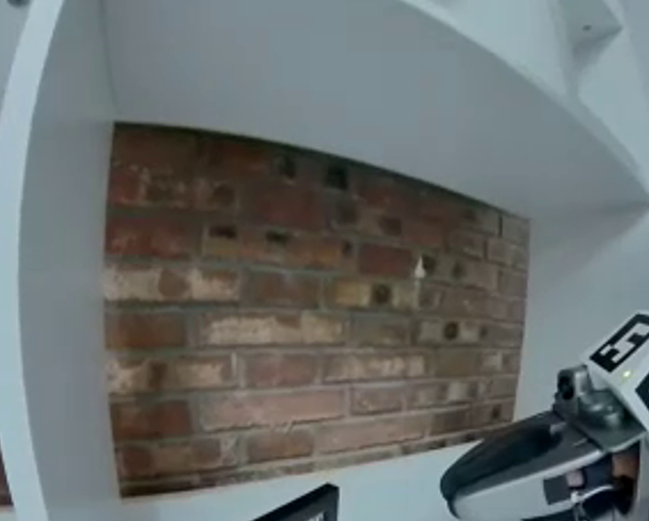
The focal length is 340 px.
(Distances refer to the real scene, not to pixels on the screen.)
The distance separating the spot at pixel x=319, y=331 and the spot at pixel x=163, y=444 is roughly 0.282 m.
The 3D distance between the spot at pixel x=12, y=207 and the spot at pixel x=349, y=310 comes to 0.476 m.
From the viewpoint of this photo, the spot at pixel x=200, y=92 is 0.343 m away.
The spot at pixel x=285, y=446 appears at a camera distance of 0.469 m.
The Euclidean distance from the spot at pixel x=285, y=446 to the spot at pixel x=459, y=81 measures 0.505 m.
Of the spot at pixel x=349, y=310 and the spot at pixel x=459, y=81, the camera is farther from the spot at pixel x=349, y=310.
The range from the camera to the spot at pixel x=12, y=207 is 0.116 m.
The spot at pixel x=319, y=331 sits 0.521 m from the camera.
